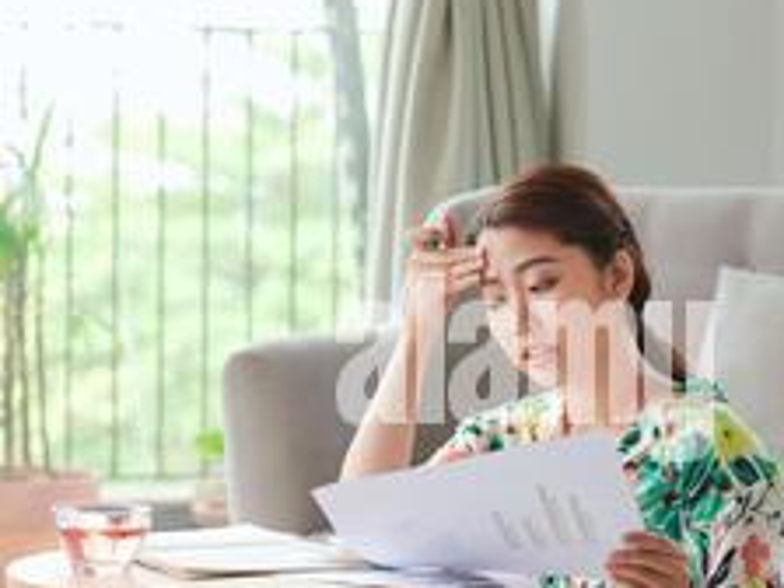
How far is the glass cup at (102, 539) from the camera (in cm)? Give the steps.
Edge pixels: (55, 526), (151, 526)
True span ≈ 9.8 cm
Span in the image = 151 - 55 = 96 px
Focal length ≈ 2670 px
Distance from the camera = focal length * true span / span in the image = 2670 * 9.8 / 96 = 272.6 cm
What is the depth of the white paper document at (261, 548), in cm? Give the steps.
Edge pixels: (136, 560), (347, 549)
True span ≈ 22.6 cm
Span in the image = sqrt((347 - 136)^2 + (560 - 549)^2) = 211 px
Distance from the camera = focal length * true span / span in the image = 2670 * 22.6 / 211 = 286.0 cm
